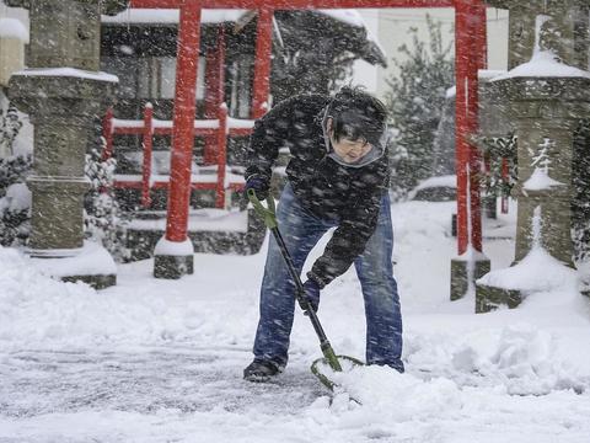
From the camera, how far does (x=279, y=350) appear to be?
430 cm

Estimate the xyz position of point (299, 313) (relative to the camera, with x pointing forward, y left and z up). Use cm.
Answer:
(677, -3, -71)

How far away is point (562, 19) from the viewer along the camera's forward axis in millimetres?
6673

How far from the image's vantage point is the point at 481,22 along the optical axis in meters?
8.76

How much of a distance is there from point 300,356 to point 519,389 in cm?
142

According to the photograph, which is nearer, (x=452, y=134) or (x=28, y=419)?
(x=28, y=419)

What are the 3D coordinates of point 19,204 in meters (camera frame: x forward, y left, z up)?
(9.32, 2.91, 0.18)

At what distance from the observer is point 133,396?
3.86 m

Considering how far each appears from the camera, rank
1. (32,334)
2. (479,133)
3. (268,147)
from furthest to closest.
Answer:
(479,133) → (32,334) → (268,147)

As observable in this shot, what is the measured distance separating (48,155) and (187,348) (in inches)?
130

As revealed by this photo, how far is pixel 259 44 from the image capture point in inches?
451

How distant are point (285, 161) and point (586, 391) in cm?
717

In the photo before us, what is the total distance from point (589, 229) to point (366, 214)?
4.01 metres

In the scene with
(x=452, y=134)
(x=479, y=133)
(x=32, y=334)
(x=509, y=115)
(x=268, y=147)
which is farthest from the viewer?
(x=452, y=134)

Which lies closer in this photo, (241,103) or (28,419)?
(28,419)

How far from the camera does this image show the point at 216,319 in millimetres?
5978

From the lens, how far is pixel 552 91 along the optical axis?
645 centimetres

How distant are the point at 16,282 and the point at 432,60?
15619mm

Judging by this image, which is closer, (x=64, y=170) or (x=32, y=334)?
(x=32, y=334)

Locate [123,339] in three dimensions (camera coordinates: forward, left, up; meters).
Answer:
(5.48, 1.07, -0.73)

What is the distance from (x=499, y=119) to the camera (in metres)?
8.14

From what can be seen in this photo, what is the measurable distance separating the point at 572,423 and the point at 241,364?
1963mm

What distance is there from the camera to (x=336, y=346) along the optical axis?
5.12m
